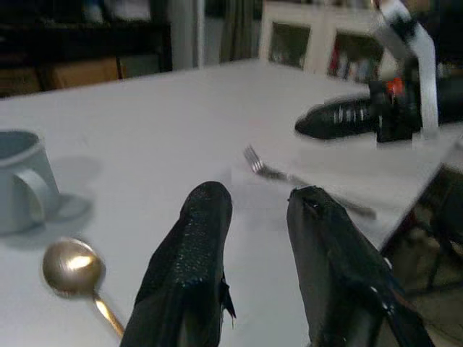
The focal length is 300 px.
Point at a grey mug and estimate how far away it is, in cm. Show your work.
Pixel: (30, 194)
Edges: (30, 132), (30, 228)
Size in pixels = 228 - 132 = 96 px
Real size ≈ 9.6 cm
Distance from the camera = focal length * real size / size in pixels = 300 * 9.6 / 96 = 30.0 cm
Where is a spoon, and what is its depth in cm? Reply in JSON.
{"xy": [73, 269], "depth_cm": 24.6}
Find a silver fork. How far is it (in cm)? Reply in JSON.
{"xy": [257, 165], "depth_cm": 41.8}
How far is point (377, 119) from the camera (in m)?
0.244
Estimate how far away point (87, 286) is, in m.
0.241
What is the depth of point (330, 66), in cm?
111.0
